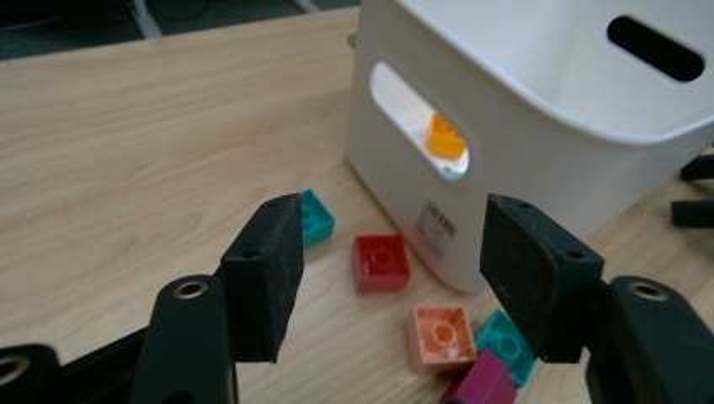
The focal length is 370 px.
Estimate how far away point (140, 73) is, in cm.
33.9
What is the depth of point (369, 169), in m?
0.26
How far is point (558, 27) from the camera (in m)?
0.34
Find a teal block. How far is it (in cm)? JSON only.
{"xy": [319, 221], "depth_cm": 25.1}
